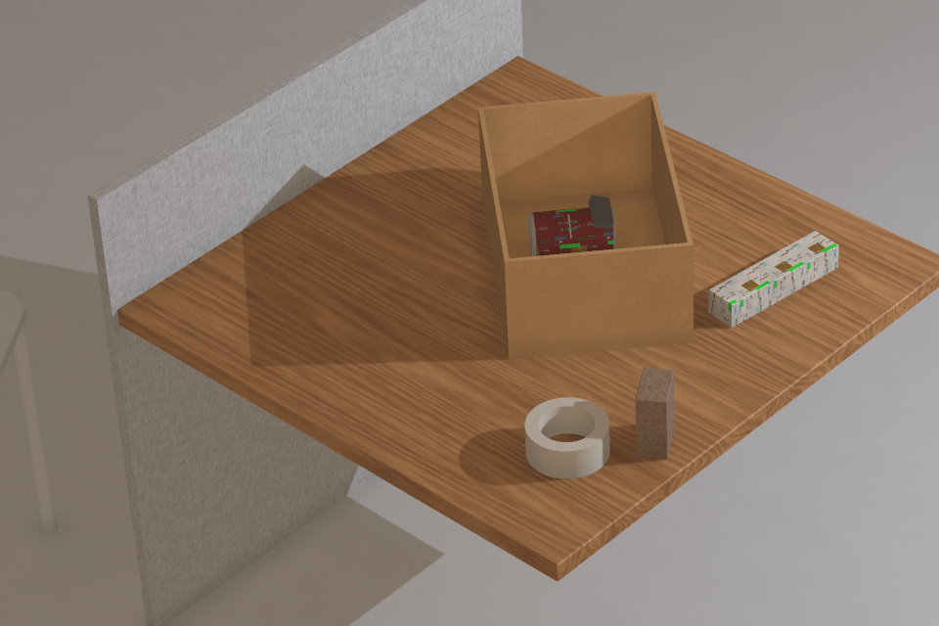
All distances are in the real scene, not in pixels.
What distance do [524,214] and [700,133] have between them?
130.9cm

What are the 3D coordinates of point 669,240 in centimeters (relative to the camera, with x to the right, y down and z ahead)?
(28.7, -10.5, 477.0)

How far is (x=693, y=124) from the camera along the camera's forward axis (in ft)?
20.255

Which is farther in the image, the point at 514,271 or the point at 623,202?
the point at 623,202

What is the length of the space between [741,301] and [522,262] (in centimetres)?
33.7

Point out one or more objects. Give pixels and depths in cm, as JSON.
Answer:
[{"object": "can", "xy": [568, 233], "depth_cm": 477.4}, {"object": "box", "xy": [654, 413], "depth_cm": 440.5}]

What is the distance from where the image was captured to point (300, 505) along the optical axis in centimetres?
529.4

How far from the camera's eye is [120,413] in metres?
4.883

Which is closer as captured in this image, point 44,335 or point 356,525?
point 356,525

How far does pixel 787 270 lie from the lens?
4.703 meters

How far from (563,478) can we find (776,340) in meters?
0.414

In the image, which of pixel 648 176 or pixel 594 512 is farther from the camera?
pixel 648 176

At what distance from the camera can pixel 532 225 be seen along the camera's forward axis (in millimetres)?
4776

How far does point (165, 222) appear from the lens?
4768mm

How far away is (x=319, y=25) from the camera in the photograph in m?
6.496

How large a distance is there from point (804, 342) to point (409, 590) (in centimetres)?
88.1

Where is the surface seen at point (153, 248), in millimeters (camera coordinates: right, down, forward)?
(-455, -92, 4770)

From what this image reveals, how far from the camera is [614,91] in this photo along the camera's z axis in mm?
6272
